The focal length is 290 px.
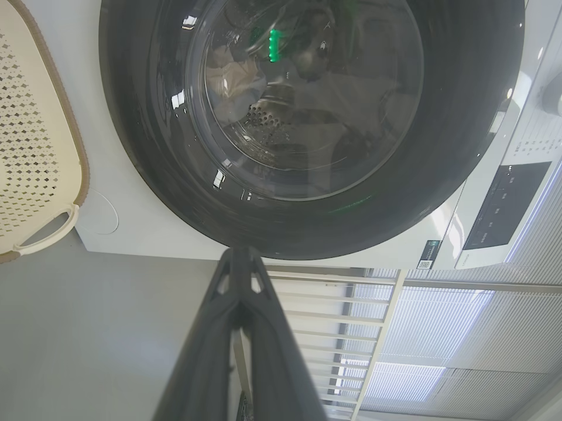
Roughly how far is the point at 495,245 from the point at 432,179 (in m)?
0.206

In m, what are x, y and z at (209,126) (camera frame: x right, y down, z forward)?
(-0.103, -0.121, 0.404)

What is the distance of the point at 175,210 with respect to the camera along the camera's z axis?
0.402m

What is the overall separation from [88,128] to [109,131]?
33 mm

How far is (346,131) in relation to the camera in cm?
38.7

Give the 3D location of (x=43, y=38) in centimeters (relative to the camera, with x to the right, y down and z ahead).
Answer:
(-29.5, -21.6, 31.0)

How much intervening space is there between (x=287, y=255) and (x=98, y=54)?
36.0cm

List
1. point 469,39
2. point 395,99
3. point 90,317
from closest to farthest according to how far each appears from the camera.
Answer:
point 469,39
point 395,99
point 90,317

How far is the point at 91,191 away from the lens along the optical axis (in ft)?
1.469

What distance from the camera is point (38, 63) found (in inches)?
12.47

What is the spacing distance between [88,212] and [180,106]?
0.278m

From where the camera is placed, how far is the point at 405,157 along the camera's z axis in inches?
14.82

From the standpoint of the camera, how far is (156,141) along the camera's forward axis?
351 mm

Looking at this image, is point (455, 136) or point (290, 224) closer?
point (455, 136)

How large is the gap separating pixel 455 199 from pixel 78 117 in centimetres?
54.6

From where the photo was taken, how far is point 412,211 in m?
0.394

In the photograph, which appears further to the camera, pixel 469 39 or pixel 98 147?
pixel 98 147

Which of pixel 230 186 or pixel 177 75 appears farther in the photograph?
pixel 230 186

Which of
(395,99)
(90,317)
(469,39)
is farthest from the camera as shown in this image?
(90,317)

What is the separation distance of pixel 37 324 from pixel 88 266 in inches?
5.91

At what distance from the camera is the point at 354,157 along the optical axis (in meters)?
0.396

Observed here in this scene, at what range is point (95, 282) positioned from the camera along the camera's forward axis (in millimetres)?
587

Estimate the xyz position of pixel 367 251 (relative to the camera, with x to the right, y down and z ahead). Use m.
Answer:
(0.137, 0.066, 0.481)
